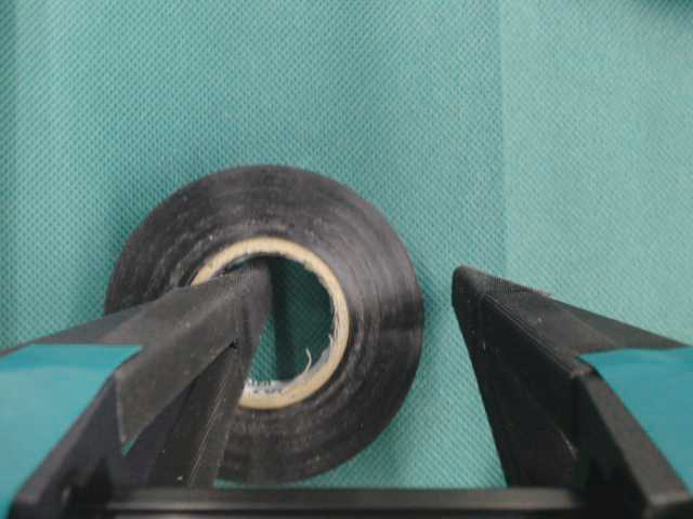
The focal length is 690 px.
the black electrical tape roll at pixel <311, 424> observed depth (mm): 148
